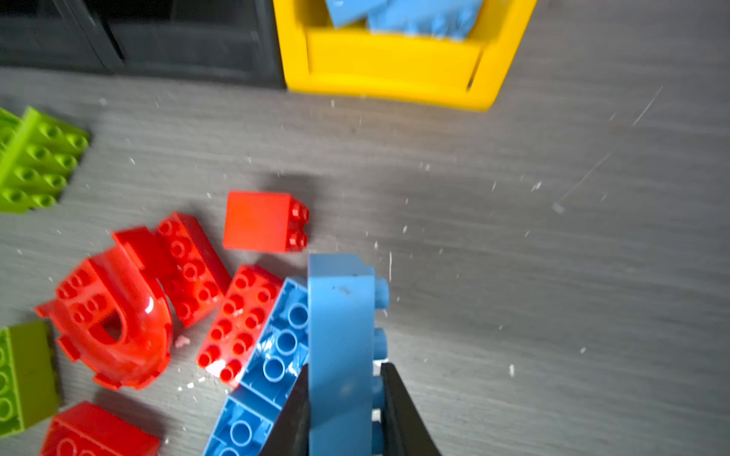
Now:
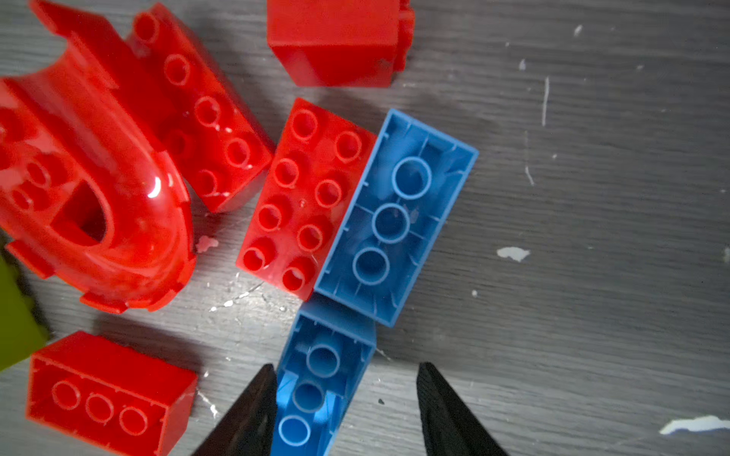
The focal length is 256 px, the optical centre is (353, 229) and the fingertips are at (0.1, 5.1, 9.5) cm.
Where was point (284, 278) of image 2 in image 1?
[222, 373]
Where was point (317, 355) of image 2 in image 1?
[237, 428]
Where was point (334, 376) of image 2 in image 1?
[247, 445]
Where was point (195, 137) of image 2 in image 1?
[181, 284]
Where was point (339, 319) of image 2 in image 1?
[253, 403]
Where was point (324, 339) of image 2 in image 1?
[243, 417]
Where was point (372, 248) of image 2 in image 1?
[275, 357]
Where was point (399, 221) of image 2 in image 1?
[291, 341]
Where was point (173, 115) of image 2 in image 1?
[172, 272]
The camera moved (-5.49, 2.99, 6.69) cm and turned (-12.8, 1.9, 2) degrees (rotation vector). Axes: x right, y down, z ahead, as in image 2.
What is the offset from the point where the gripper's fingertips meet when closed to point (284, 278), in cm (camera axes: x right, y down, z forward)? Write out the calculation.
Match in image 1: (222, 373)
Lens distortion: small
Without the rotation = (222, 373) rotated by (12.8, -1.9, -2) degrees = (228, 311)
Shift in x = 228 − 284 = -56 px
Pixels from centre = 228 − 353 = -125 px
Depth = (focal length × move right − pixels from centre × move ahead) / shift = (256 × (-5.49) − (-125) × 6.69) / (-56) = (-1405.44 − (-836.25)) / (-56) = -569.19 / (-56) = 10.2 cm
Right of the camera ≈ -2.7 cm
Down from the camera ≈ 1.8 cm
From the fingertips = (right, down, depth) − fingertips = (-2.7, 1.8, 10.2) − (0.1, 5.1, 9.5) = (-2.8, -3.3, 0.7) cm
Between the fingers? no
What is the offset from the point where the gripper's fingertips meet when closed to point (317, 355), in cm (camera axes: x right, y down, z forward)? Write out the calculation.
Match in image 1: (237, 428)
Lens distortion: small
Without the rotation = (237, 428) rotated by (12.8, -1.9, -2) degrees = (248, 354)
Shift in x = 248 − 317 = -69 px
Pixels from centre = 248 − 353 = -105 px
Depth = (focal length × move right − pixels from centre × move ahead) / shift = (256 × (-5.49) − (-105) × 6.69) / (-69) = (-1405.44 − (-702.45)) / (-69) = -702.99 / (-69) = 10.2 cm
Right of the camera ≈ -1.5 cm
Down from the camera ≈ 4.7 cm
From the fingertips = (right, down, depth) − fingertips = (-1.5, 4.7, 10.2) − (0.1, 5.1, 9.5) = (-1.6, -0.4, 0.7) cm
Between the fingers? maybe
